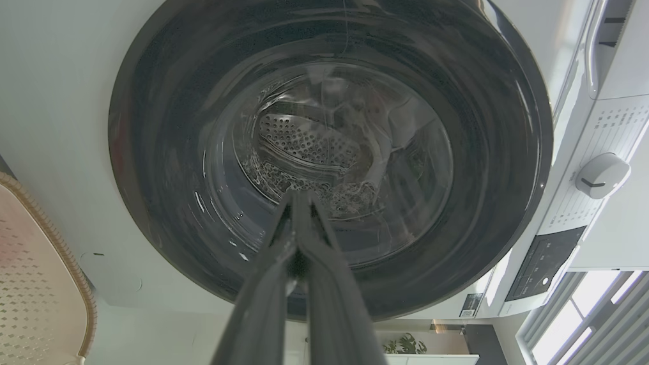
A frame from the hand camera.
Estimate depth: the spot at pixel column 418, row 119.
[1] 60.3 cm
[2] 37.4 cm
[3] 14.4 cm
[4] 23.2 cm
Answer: 2
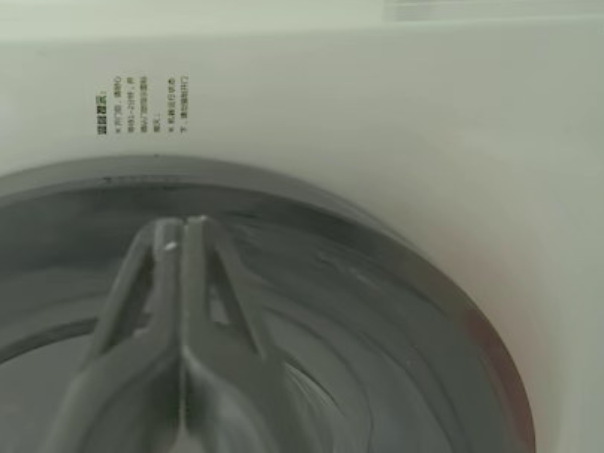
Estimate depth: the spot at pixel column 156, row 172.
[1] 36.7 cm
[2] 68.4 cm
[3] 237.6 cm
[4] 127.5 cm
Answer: 1
